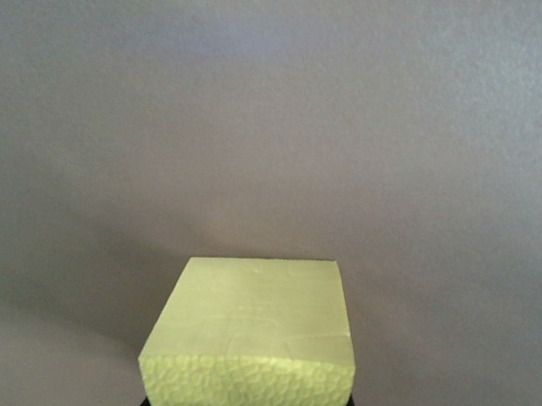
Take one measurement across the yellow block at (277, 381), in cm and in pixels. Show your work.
True size ≈ 5.8 cm
Endpoints: (142, 378), (352, 383)
Size in the image = √((352 - 142)² + (383 - 378)²) = 210 px
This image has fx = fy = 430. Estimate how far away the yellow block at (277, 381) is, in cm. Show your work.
Distance = focal length · true size / size in the image = 430 · 5.8 / 210 = 11.9 cm
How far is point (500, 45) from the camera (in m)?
0.14
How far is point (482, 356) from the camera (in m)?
0.19
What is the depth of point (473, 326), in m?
0.18
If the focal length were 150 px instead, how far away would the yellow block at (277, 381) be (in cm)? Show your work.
Distance = focal length · true size / size in the image = 150 · 5.8 / 210 = 4.1 cm
